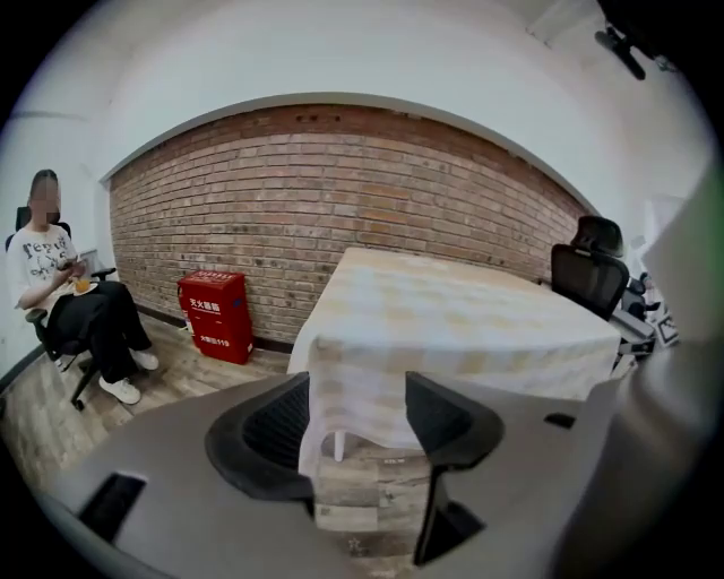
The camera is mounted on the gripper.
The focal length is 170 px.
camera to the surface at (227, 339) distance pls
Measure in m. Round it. 0.85 meters.
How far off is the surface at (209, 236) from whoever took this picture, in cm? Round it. 82 centimeters.
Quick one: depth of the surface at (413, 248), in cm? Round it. 88 centimeters.
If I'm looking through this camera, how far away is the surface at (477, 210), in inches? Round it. 32 inches.
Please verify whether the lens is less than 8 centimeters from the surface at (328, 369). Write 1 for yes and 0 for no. 0
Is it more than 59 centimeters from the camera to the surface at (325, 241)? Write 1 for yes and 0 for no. 1
